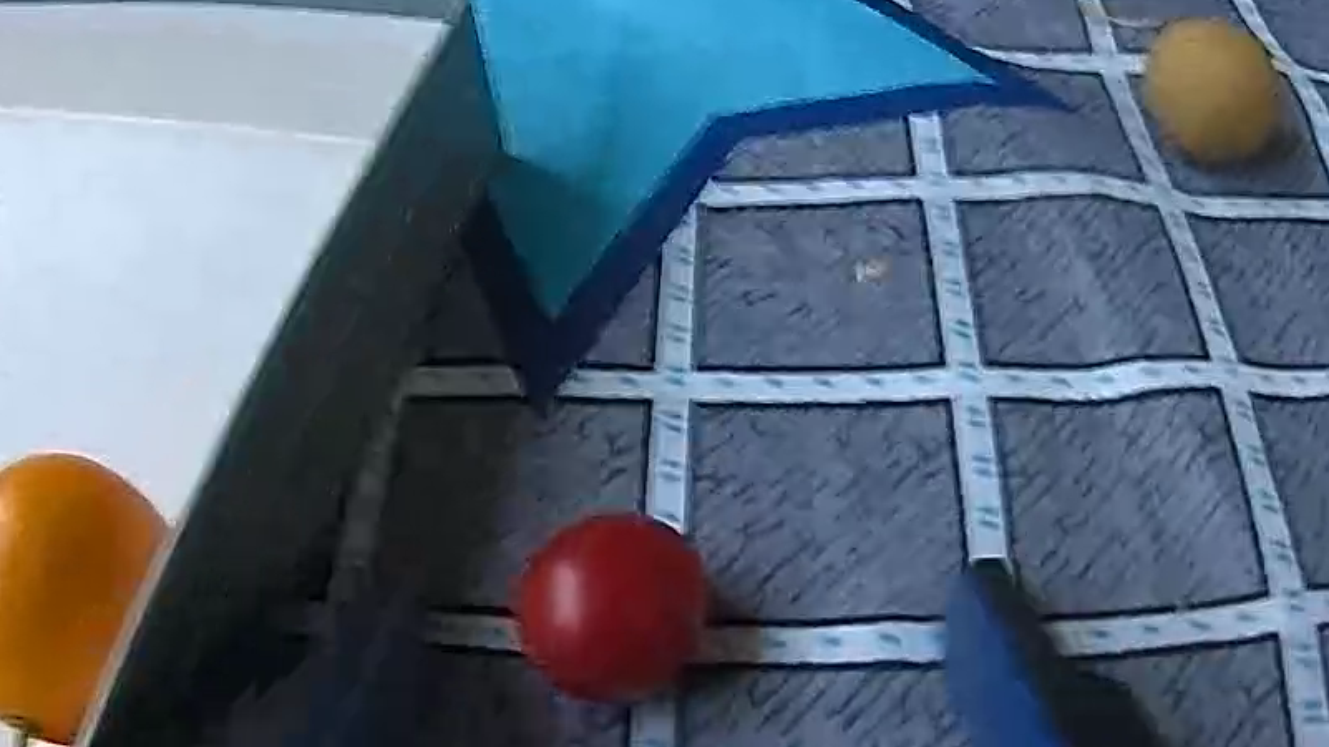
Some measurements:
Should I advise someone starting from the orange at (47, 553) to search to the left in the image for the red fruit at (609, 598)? no
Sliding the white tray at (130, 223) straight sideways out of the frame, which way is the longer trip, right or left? right
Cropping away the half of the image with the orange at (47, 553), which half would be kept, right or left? right
